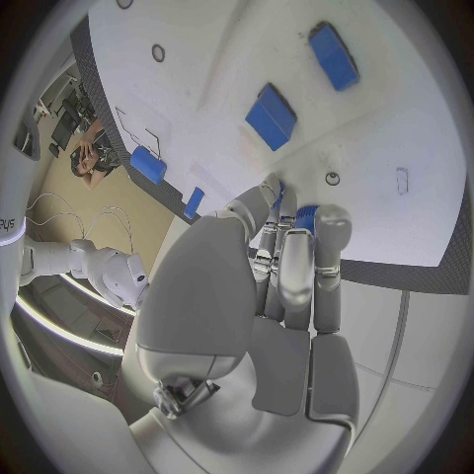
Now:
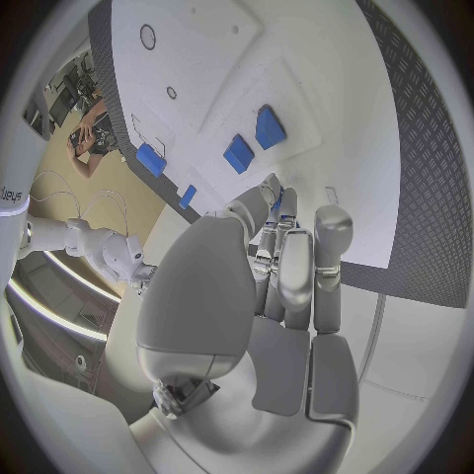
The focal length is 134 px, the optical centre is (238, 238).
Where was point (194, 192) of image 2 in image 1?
[201, 195]
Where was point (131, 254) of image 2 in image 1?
[133, 276]
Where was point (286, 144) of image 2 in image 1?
[350, 95]
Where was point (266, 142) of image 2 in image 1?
[331, 79]
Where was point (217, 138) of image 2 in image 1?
[230, 105]
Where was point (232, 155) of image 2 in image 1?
[262, 115]
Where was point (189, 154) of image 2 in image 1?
[190, 145]
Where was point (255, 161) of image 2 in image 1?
[293, 130]
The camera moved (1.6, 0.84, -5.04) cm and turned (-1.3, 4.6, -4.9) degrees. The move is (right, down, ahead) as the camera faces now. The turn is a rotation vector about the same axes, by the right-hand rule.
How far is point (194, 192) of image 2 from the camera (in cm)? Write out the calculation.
Match in image 1: (201, 195)
Lens distortion: too large to triangulate
Depth by eye ≈ 22.9 cm
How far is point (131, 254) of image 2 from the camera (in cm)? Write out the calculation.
Match in image 1: (133, 276)
Lens distortion: too large to triangulate
Depth by eye ≈ 27.7 cm
